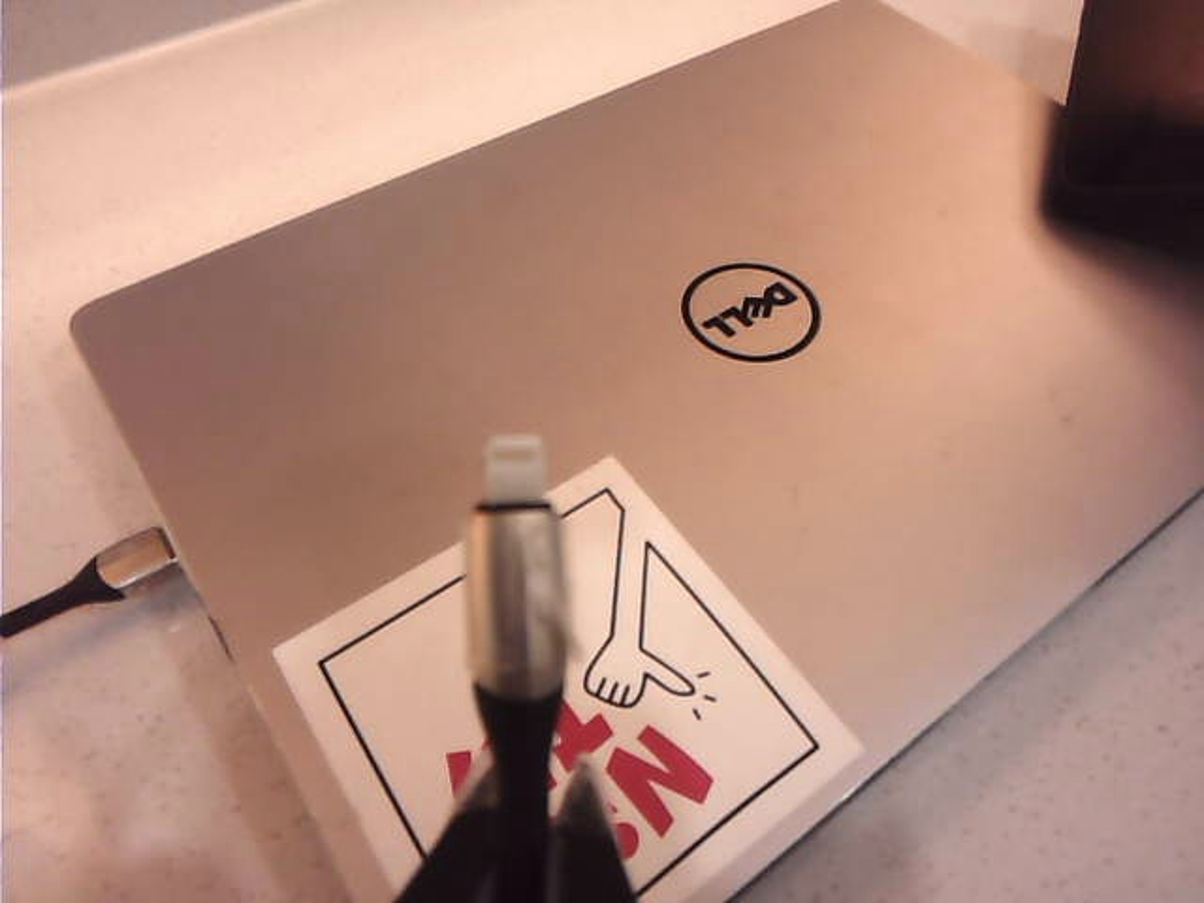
Looking at the round logo and the white sticker, the camera sits closer to the white sticker.
The real width of the round logo is roughly 4.0 centimetres.
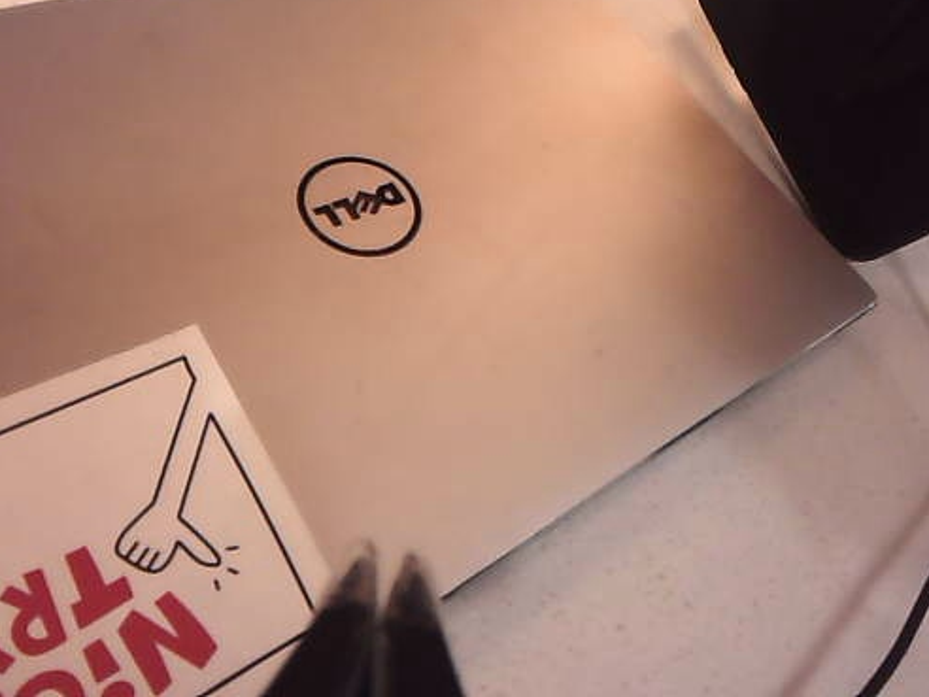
The real width of the Dell logo at (357, 201) is roughly 3.9 centimetres.
